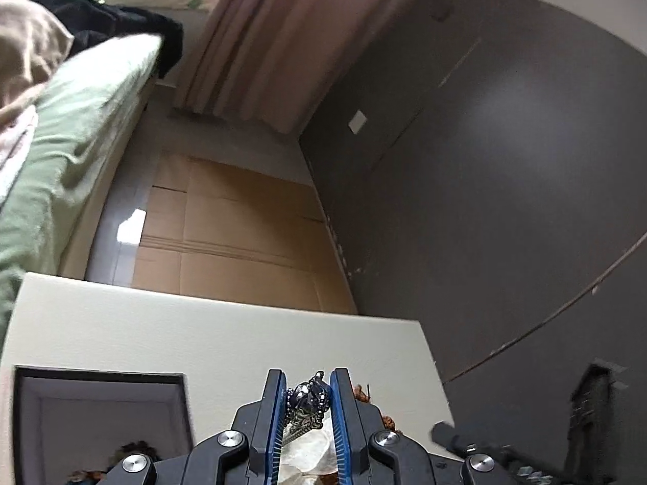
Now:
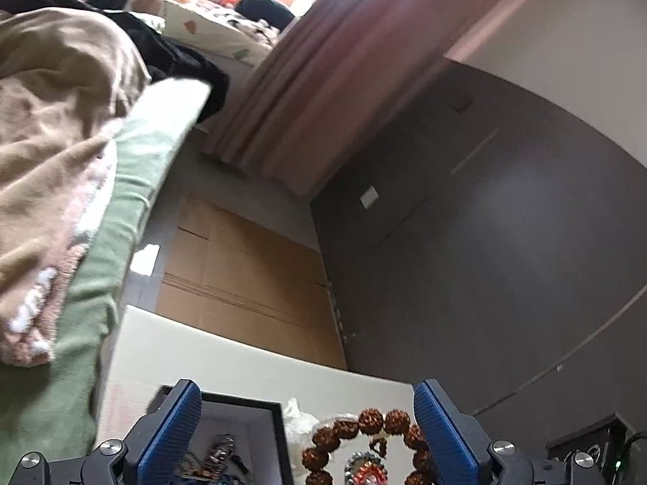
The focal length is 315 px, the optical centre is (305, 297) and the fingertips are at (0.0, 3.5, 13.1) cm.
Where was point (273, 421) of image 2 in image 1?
[181, 397]
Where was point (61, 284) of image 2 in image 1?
out of view
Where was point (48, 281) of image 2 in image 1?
out of view
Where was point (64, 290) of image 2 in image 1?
out of view
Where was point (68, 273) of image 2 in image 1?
out of view
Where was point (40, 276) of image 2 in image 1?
out of view
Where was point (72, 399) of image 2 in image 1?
out of view
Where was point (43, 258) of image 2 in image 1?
out of view
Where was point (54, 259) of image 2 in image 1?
out of view
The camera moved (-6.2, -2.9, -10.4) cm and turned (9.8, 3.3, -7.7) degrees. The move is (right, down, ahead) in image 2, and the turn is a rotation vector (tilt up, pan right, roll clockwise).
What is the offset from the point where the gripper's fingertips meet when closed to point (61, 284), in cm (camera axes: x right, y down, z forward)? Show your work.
Match in image 1: out of view, so can't triangulate
Depth ≈ 22.3 cm
Right of the camera ≈ -22.3 cm
Down from the camera ≈ -1.2 cm
Offset = (right, down, depth) - fingertips = (-22.3, -1.2, 22.3) - (0.0, 3.5, 13.1) = (-22.3, -4.7, 9.2) cm
Between the fingers? no
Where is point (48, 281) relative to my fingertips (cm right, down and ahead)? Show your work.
Match in image 1: out of view, so can't triangulate
Depth ≈ 20.5 cm
Right of the camera ≈ -22.3 cm
Down from the camera ≈ -1.4 cm
Offset = (right, down, depth) - fingertips = (-22.3, -1.4, 20.5) - (0.0, 3.5, 13.1) = (-22.3, -4.9, 7.4) cm
Between the fingers? no
